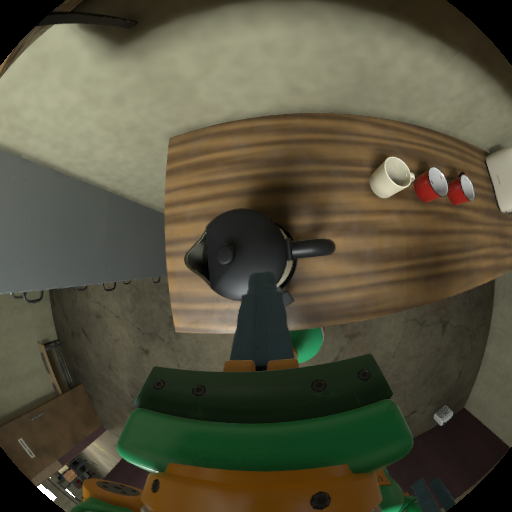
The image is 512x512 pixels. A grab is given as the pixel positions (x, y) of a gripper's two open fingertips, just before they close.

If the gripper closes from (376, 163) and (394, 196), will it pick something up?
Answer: Yes

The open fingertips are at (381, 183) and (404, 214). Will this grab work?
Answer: No

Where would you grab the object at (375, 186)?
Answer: [[380, 161], [403, 191]]

